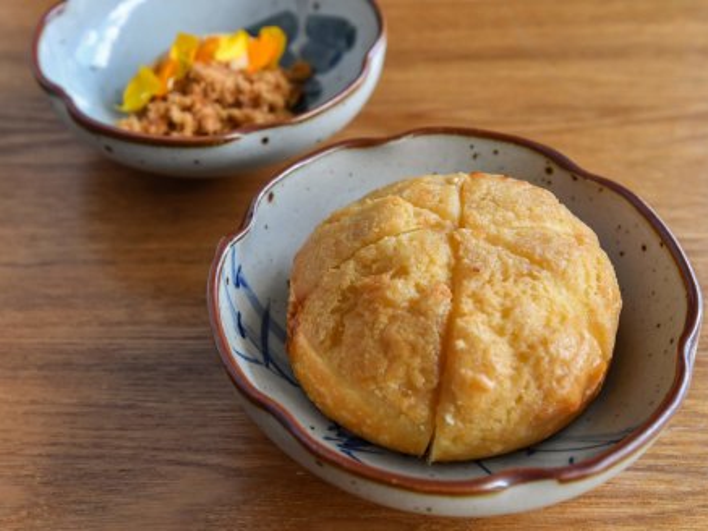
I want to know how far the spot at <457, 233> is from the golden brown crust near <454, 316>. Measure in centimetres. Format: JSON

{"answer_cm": 3.1}

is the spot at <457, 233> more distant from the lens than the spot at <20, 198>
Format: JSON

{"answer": false}

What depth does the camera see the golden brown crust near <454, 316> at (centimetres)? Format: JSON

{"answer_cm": 39.1}

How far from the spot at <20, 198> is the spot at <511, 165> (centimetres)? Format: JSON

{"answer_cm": 19.1}

